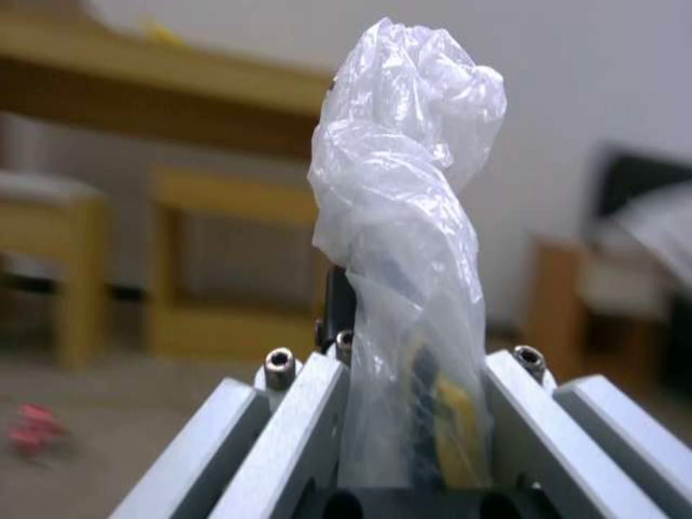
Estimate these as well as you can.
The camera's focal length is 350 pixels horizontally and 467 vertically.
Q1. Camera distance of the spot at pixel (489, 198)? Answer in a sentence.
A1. The spot at pixel (489, 198) appears at a camera distance of 1.80m.

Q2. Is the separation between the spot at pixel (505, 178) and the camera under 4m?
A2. Yes

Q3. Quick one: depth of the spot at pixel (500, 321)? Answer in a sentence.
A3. Measured from the camera, the spot at pixel (500, 321) is 1.86m away.

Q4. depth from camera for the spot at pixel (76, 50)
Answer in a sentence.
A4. The distance between the camera and the spot at pixel (76, 50) comes out to 1.11m.

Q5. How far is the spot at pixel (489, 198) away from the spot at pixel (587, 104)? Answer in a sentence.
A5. The 3D distance between the spot at pixel (489, 198) and the spot at pixel (587, 104) comes to 0.62m.

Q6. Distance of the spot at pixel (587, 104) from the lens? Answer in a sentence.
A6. The spot at pixel (587, 104) sits 1.80m from the camera.

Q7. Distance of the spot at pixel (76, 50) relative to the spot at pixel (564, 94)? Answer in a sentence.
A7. Measured in 3D, the distance from the spot at pixel (564, 94) to the spot at pixel (76, 50) is 2.07m.

